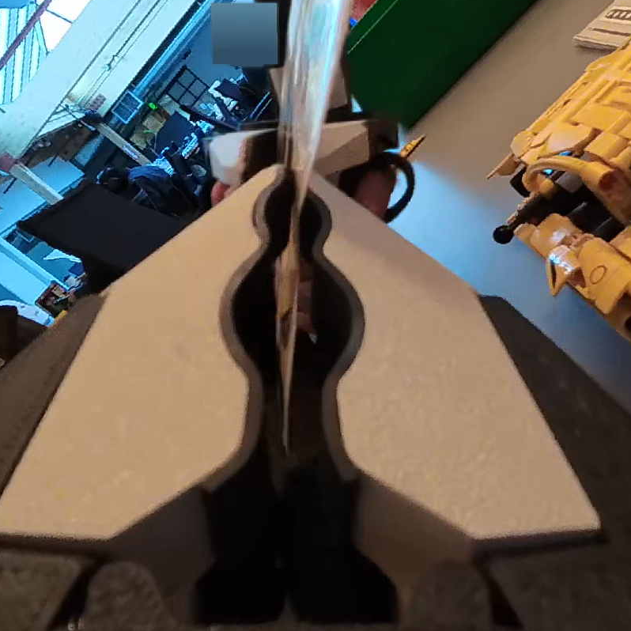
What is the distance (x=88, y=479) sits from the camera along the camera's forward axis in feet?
0.234

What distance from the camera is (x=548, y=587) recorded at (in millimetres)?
64

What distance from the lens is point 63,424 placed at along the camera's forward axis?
3.03 inches

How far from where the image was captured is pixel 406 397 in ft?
0.266

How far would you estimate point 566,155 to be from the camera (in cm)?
20.4

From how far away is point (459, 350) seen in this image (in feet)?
0.287

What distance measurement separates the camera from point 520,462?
74 mm

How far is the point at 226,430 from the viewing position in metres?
0.077
